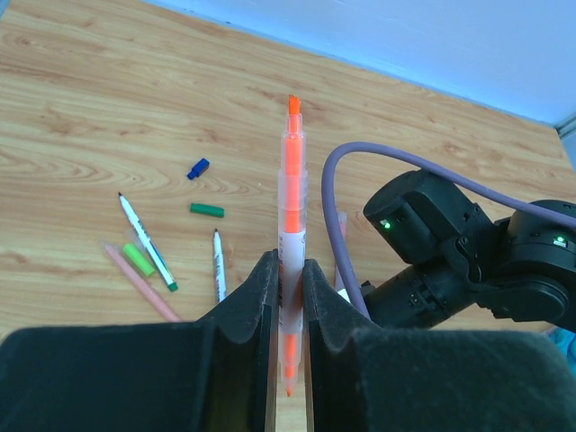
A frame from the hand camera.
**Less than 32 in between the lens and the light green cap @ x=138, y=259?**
Yes

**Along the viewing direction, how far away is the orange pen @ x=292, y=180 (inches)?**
4.5 in

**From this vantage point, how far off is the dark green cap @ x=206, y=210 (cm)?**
43.7 cm

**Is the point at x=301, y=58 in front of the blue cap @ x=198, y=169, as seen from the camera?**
No

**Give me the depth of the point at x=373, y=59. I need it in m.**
0.704 m

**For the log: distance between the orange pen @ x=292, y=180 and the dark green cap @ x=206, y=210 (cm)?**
34.1 cm

